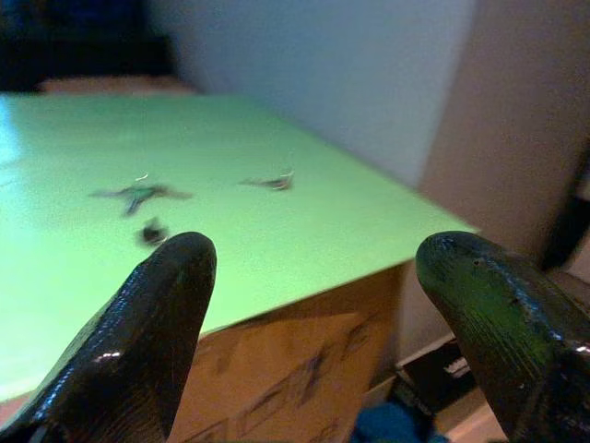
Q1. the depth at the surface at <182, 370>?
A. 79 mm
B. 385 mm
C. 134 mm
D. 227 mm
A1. A.

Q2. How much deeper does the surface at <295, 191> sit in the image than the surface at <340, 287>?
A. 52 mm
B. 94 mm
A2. B.

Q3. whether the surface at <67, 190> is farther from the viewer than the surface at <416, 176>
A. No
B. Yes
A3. A.

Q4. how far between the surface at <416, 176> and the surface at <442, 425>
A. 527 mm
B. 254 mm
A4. A.

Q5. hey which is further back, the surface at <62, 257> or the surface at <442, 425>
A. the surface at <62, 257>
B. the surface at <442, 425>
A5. B.

